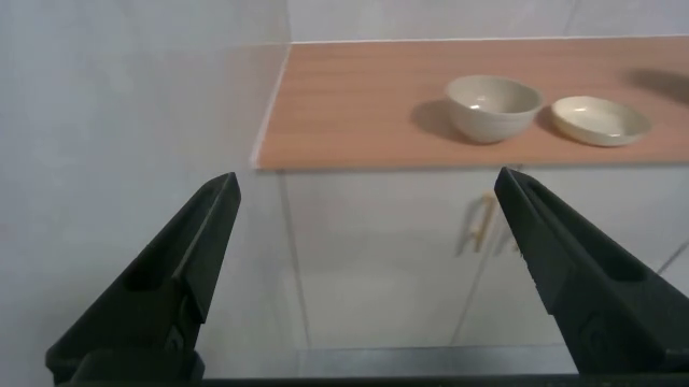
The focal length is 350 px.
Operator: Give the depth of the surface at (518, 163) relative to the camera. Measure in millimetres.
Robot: around 540 mm
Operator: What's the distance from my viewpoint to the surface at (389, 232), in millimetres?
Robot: around 659 mm
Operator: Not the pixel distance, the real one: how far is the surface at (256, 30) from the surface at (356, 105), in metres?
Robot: around 0.224 m
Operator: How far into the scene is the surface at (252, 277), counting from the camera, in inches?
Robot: around 19.7 in
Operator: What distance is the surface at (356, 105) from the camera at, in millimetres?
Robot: around 675 mm
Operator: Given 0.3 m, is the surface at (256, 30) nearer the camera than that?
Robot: no
